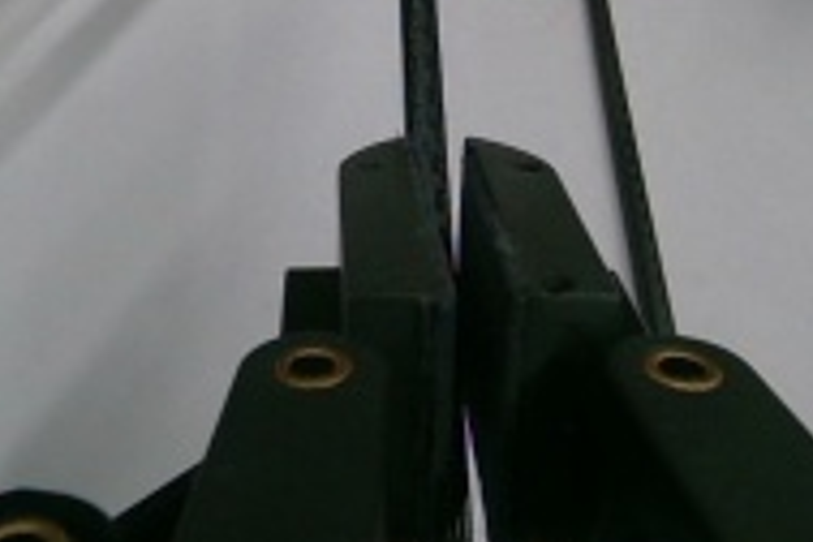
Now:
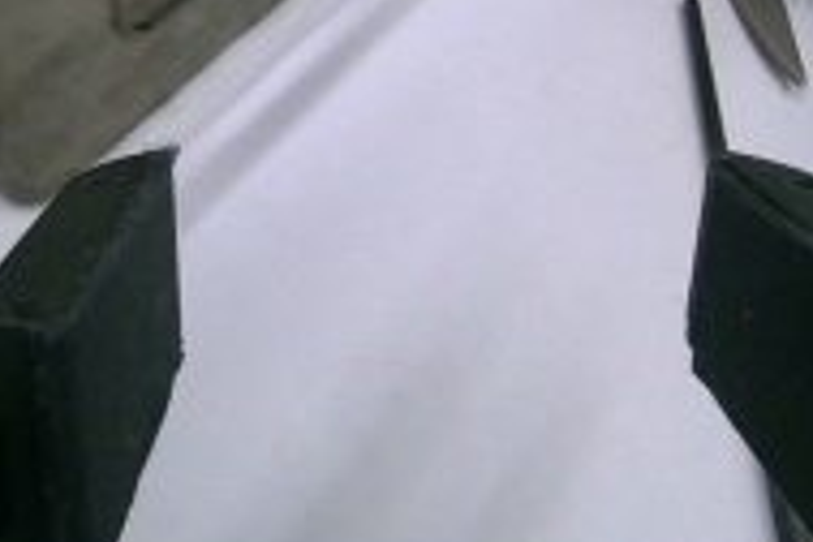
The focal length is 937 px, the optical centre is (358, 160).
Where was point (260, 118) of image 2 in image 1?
[104, 5]
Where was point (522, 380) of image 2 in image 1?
hidden
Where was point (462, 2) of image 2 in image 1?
out of view
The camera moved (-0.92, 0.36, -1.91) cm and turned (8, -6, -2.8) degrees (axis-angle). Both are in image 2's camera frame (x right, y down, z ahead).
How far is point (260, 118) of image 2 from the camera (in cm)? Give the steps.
Same point in image 1: (104, 5)
Lens distortion: small
Corrected for the turn = (104, 5) rotated by (-8, 6, 2.8) degrees = (214, 130)
Parallax in x = 214 - 260 = -46 px
Pixels from centre = 214 - 358 = -144 px
Depth = (focal length * move right - pixels from centre * move ahead) / parallax = (937 * (-0.92) - (-144) * (-1.91)) / (-46) = (-862.04 - 275.04) / (-46) = -1137.08 / (-46) = 24.7 cm
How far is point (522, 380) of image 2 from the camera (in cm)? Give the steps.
Same point in image 1: hidden, so can't triangulate
Depth by eye: about 20.5 cm
